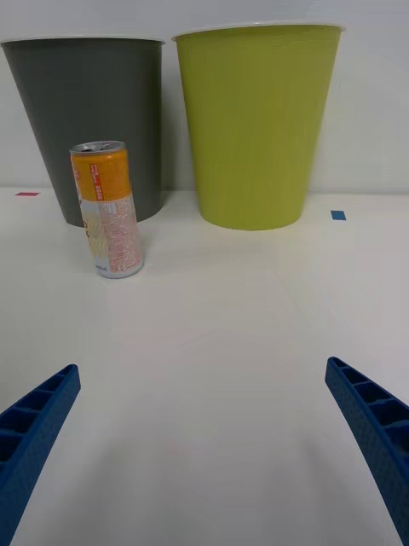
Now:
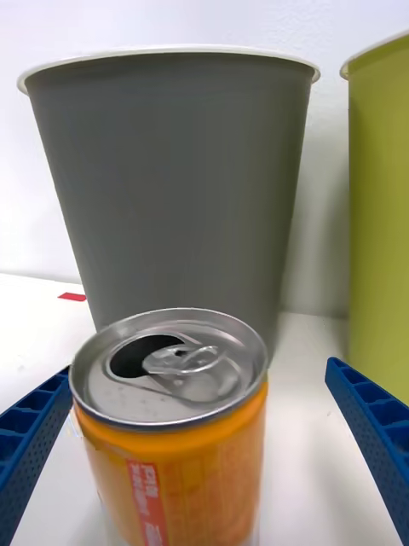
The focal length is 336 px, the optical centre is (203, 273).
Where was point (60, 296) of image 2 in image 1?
[17, 194]
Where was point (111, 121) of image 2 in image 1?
[58, 68]
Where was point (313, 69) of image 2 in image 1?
[158, 41]
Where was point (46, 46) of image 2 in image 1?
out of view
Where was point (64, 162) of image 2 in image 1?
[33, 89]
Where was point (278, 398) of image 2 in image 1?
[161, 220]
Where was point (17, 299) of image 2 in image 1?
out of view
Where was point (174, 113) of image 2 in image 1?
[89, 65]
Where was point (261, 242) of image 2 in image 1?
[141, 132]
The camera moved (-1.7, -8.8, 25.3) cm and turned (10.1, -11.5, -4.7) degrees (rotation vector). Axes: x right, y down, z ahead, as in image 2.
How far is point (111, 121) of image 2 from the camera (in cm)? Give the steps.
Match in image 1: (58, 68)
Lens distortion: small
Without the rotation = (58, 68) rotated by (-10.1, 11.5, 4.7) degrees = (153, 144)
Parallax in x = 153 - 111 = 42 px
Pixels from centre = 153 - 203 = -50 px
Depth = (focal length * move right - pixels from centre * move ahead) / parallax = (336 * (-1.7) - (-50) * 25.3) / 42 = (-571.2 - (-1265)) / 42 = 693.8 / 42 = 16.5 cm
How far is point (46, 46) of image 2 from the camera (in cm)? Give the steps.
Match in image 1: out of view, so can't triangulate
Estimated depth ~ 38.8 cm
